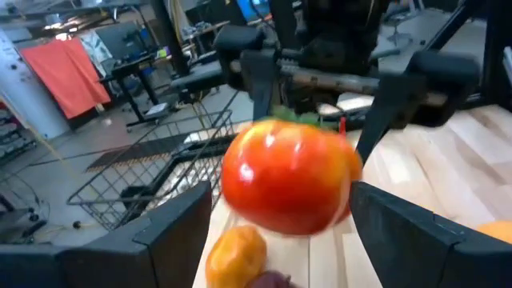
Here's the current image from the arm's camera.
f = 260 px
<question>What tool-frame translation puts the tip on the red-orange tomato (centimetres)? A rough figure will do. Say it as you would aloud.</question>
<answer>One centimetre to the right; one centimetre up; one centimetre forward.</answer>
